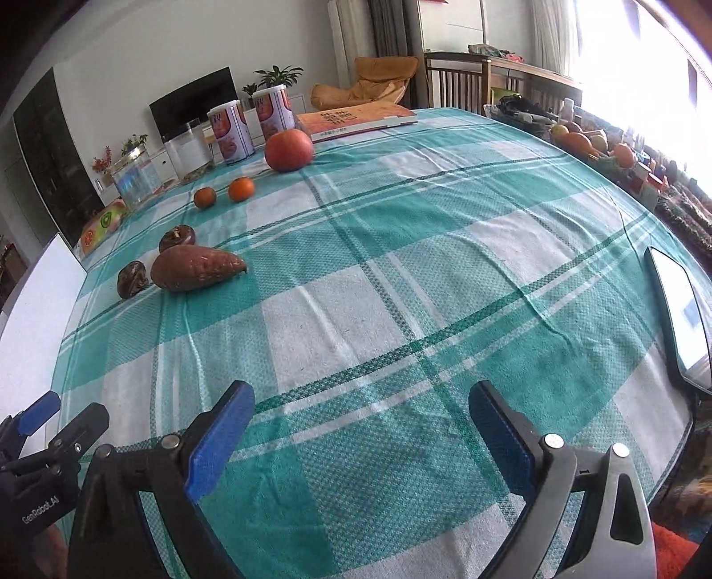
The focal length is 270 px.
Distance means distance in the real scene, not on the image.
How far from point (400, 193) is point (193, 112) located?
2.861m

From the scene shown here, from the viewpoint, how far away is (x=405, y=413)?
0.415 ft

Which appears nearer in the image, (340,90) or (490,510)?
(490,510)

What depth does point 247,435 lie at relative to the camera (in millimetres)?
125

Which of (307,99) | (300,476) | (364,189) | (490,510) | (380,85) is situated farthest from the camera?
(307,99)

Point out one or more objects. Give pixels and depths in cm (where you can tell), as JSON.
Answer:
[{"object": "large red fruit", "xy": [288, 149], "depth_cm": 30.8}, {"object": "orange book", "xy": [356, 118], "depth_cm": 41.4}, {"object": "sweet potato", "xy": [196, 267], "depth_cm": 18.6}, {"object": "phone", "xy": [681, 312]}]

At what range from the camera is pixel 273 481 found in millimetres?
110

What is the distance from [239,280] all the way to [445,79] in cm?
231.3

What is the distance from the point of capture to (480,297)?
16.4cm

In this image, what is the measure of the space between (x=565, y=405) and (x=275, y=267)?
22.2 centimetres

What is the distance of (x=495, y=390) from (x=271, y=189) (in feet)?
1.062

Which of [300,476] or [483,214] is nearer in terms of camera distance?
[300,476]

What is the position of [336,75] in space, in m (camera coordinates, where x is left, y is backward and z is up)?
(0.238, -2.028, 2.318)

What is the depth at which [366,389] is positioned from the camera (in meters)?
0.138

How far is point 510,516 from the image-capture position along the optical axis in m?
0.083

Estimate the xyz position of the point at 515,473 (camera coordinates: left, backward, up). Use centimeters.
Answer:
(-4.8, -6.4, -5.2)

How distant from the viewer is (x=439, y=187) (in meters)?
0.258

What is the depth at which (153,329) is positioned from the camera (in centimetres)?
18.5
